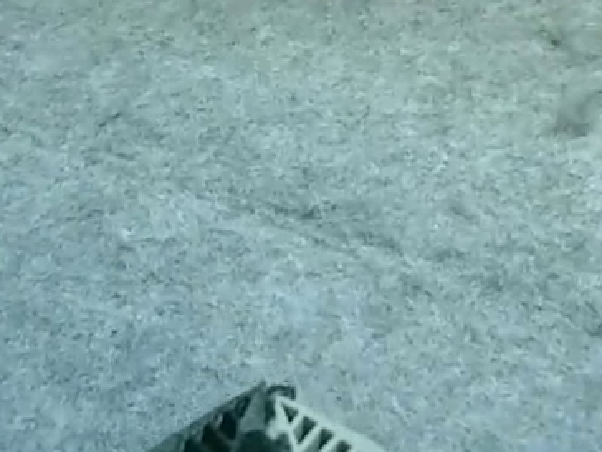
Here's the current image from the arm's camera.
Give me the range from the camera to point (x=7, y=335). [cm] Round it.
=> I'd estimate 22 centimetres.
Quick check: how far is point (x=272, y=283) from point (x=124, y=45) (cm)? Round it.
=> Estimated: 14 centimetres.
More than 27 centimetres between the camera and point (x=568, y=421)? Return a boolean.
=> false
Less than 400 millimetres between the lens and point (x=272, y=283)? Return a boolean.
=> true
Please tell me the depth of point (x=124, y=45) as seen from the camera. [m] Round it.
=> Around 0.31 metres.
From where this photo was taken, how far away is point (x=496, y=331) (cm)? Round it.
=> Roughly 21 centimetres from the viewpoint.
